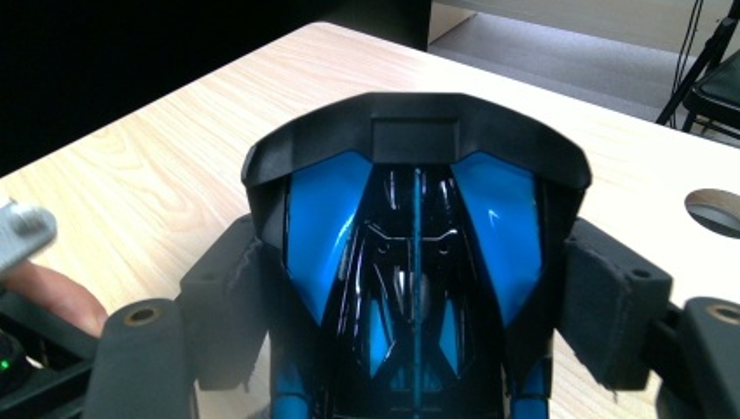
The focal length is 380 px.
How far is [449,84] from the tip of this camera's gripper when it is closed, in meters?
0.360

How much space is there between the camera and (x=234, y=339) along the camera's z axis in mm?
70

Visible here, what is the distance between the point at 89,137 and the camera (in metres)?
0.435

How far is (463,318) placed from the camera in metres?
0.080

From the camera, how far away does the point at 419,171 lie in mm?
75

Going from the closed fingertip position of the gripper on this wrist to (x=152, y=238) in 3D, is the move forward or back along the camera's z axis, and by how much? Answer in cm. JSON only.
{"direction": "forward", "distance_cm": 20.7}

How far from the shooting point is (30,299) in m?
0.119

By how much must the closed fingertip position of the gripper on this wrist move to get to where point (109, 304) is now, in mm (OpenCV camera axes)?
(-203, 65, 168)

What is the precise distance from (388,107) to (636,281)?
0.053 m

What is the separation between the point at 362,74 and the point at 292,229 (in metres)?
0.426

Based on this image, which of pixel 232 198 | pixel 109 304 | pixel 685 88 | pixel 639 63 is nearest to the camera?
pixel 109 304

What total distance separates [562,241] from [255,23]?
99.5 centimetres

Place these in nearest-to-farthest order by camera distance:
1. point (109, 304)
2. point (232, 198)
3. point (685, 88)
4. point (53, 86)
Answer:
point (109, 304) < point (232, 198) < point (53, 86) < point (685, 88)

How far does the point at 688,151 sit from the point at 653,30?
1.342 metres

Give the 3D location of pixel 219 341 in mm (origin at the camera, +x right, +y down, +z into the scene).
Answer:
(-27, 24, 68)

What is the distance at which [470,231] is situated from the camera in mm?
77

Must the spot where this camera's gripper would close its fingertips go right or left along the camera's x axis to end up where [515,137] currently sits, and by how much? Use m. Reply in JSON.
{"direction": "right", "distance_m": 0.019}

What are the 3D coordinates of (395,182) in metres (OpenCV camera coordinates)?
(0.005, -0.005, 0.075)

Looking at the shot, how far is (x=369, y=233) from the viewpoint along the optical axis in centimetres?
7.8

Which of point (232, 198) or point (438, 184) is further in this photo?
point (232, 198)

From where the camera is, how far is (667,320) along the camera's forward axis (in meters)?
0.066

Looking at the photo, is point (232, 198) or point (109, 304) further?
point (232, 198)

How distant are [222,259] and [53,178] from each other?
437 mm

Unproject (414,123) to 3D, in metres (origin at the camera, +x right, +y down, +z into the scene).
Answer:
(0.008, -0.016, 0.070)

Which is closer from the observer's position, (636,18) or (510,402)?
(510,402)

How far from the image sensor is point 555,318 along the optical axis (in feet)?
0.270

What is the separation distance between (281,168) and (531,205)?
50 millimetres
